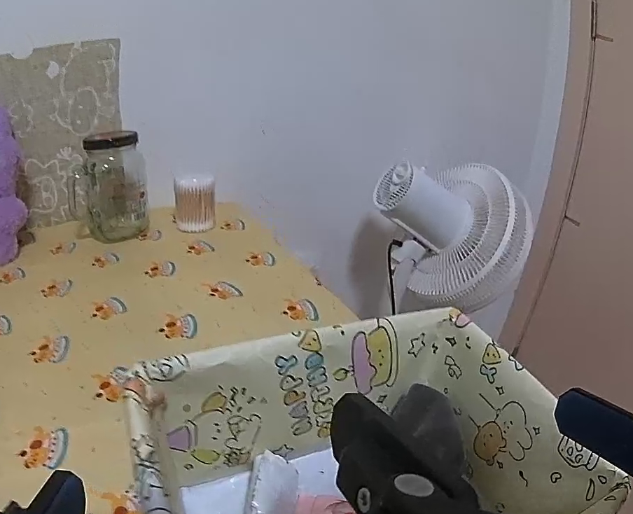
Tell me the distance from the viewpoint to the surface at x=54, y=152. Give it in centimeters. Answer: About 53.5 cm.
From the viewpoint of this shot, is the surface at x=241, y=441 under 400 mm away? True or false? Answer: True.
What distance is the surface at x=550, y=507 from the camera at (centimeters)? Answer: About 17.4 cm from the camera.
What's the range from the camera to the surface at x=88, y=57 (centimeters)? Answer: The surface at x=88, y=57 sits about 51.0 cm away.
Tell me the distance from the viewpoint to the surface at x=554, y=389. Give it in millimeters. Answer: 1083 mm.
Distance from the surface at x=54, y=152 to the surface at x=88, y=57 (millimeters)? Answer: ~149 mm
